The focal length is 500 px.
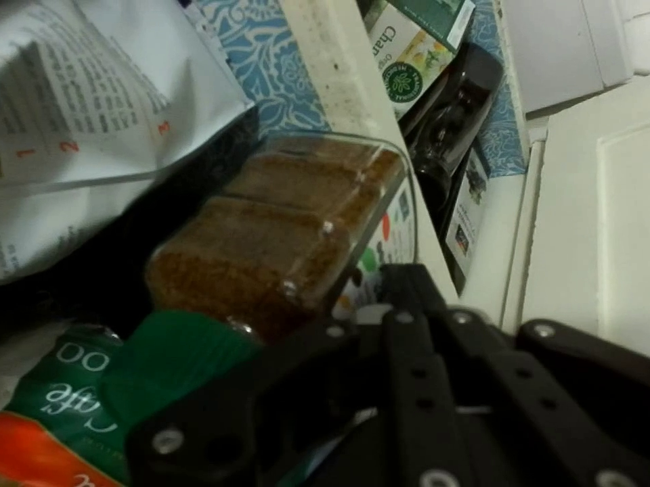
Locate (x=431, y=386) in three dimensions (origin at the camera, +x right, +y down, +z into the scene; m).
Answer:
(0.020, 0.027, 0.094)

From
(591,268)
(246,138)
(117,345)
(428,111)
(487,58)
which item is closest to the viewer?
(117,345)

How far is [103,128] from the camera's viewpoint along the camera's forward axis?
0.141 m

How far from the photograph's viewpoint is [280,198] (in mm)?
160

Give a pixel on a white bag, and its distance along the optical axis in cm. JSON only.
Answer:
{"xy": [77, 122], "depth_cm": 13.8}

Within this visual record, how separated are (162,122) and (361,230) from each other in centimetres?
7.1

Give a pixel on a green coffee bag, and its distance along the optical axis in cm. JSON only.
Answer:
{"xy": [82, 379], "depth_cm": 15.9}

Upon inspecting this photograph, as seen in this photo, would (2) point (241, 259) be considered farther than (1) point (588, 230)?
No

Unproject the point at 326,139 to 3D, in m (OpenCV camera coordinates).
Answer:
(0.001, -0.039, 0.186)

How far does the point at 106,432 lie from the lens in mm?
151

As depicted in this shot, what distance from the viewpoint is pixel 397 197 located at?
0.177 meters

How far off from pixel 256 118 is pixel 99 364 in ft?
0.363

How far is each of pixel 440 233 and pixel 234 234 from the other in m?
0.271

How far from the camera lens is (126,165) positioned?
0.151 metres

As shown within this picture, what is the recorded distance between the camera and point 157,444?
0.084 meters

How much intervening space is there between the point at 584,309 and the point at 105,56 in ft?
0.900

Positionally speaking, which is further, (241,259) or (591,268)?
(591,268)

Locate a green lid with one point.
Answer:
(167,362)

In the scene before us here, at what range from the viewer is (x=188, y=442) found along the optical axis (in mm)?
85

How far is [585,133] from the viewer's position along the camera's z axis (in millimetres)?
430
